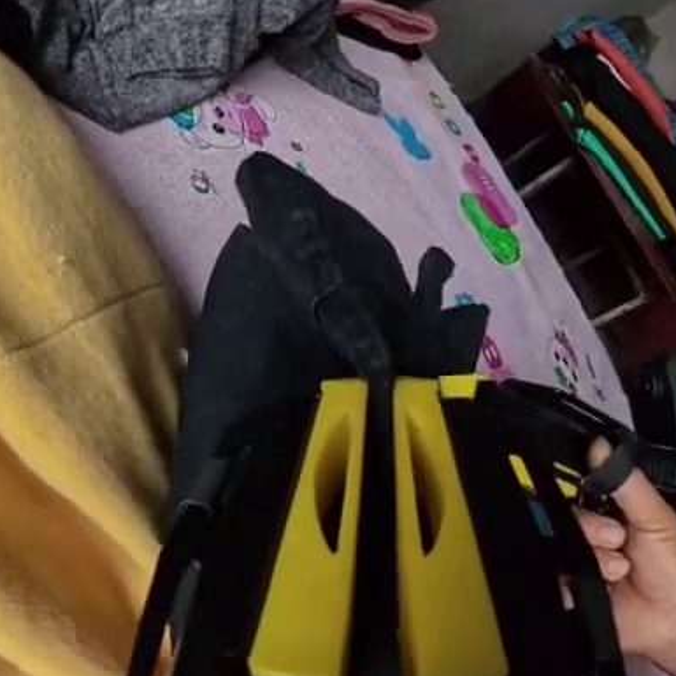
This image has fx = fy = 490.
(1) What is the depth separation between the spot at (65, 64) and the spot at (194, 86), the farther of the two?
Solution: 90 mm.
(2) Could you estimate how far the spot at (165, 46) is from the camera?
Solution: 491 mm.
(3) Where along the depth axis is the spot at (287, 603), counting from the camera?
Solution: 68 mm.
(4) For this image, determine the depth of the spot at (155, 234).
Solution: 426 mm.
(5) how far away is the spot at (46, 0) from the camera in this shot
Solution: 398 mm.
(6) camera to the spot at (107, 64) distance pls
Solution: 464 mm.
